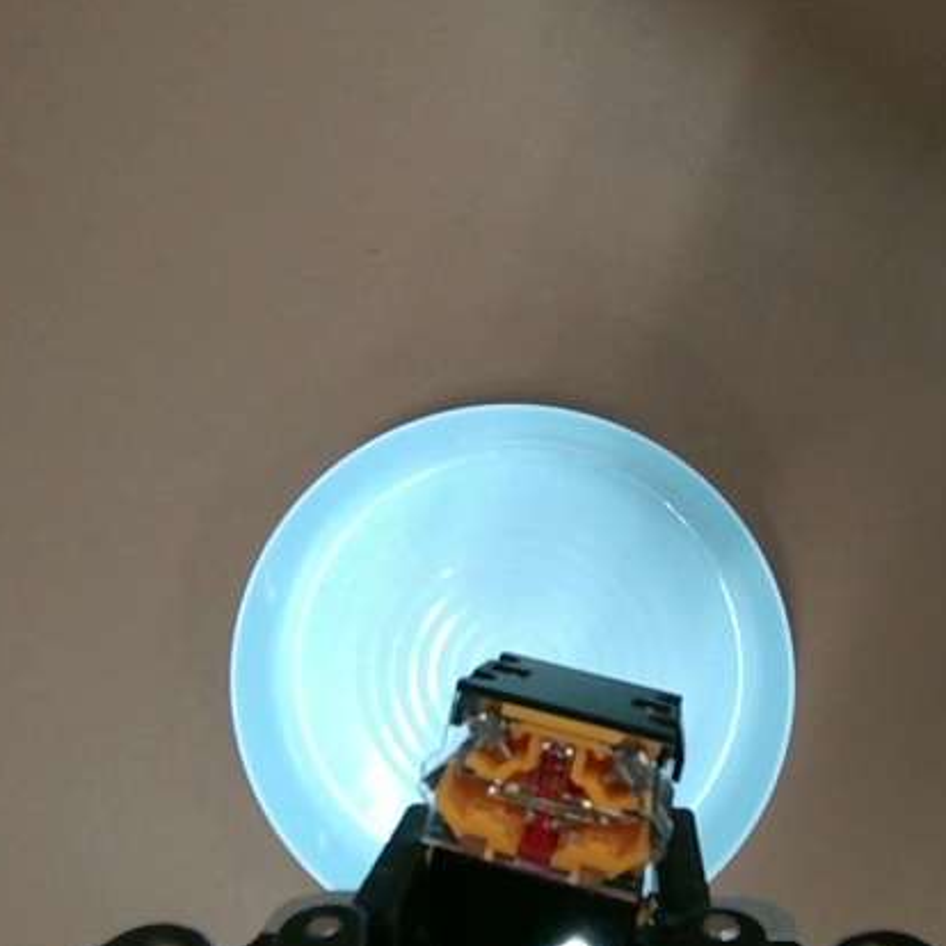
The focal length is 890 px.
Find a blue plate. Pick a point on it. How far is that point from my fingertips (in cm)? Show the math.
Where the fingertips would meet: at (545, 886), depth: about 16.4 cm
Blue plate: at (485, 531), depth: about 30.0 cm
Ahead = object depth - fingertip depth = 30.0 - 16.4 = 13.6 cm
Right of the fingertips: about -2.9 cm
Down from the fingertips: about -6.9 cm
Straight-line distance = sqrt(ahead^2 + right^2 + down^2) = sqrt(13.6^2 + (-2.9)^2 + (-6.9)^2) = 15.5 cm
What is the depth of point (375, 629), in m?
0.301
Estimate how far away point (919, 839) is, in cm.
32.0
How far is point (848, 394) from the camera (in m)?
0.307
